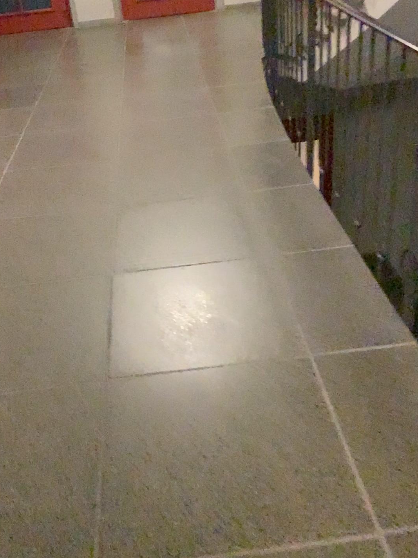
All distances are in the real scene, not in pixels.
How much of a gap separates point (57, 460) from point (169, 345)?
1.90 ft

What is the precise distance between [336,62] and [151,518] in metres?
2.00

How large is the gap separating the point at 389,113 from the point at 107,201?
1599mm

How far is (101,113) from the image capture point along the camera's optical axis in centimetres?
460

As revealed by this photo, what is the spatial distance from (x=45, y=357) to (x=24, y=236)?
3.20ft

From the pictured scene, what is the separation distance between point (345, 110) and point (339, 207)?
0.44 metres

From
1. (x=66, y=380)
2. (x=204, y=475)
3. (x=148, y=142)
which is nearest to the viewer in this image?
(x=204, y=475)

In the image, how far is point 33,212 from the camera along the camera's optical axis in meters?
3.21

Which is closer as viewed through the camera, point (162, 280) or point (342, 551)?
point (342, 551)

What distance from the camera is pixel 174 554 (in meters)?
1.53

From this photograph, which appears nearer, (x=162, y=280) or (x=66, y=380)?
(x=66, y=380)

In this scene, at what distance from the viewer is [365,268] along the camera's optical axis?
8.25 ft

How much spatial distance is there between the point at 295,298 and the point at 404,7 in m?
2.23

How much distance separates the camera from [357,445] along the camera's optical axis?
5.82 feet

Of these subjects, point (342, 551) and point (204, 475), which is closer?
point (342, 551)

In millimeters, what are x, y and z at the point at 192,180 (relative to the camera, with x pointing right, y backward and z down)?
(-92, -3419, -540)

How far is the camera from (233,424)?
1.87 metres

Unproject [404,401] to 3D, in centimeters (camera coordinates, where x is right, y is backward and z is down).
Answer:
(58, -190, 36)

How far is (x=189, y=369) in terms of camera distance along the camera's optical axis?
2.10m

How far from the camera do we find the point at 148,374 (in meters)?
2.08

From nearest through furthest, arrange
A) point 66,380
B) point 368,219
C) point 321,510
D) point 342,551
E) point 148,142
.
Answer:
point 342,551, point 321,510, point 66,380, point 368,219, point 148,142

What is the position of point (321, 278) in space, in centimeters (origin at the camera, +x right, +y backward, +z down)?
(45, -249, -1)

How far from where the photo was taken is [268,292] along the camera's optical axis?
2.44 m
